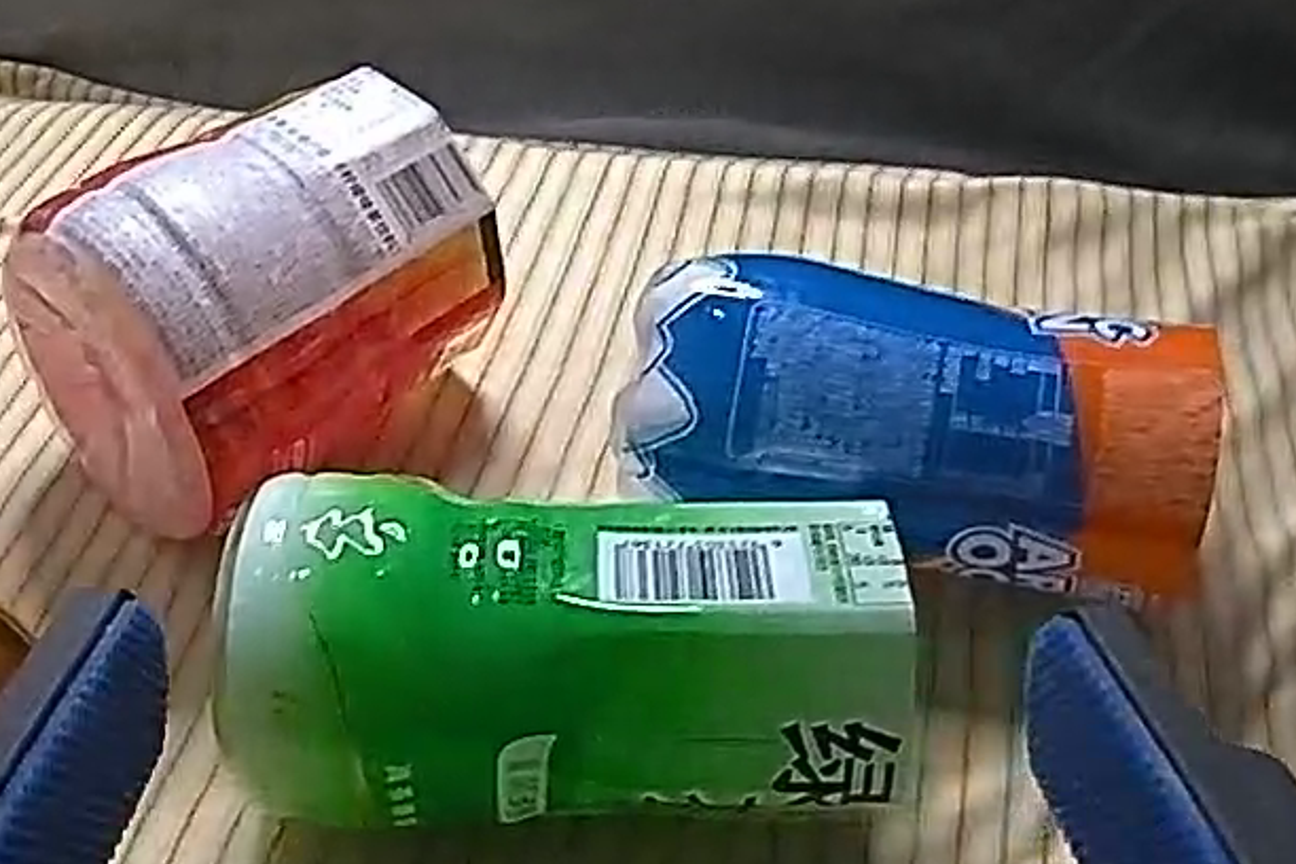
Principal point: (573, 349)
Roughly where is the green bottle relative to the camera, in inches? Use x right, y down, z forward for the axes and give x, y, z.
(-1.0, 2.4, 7.8)
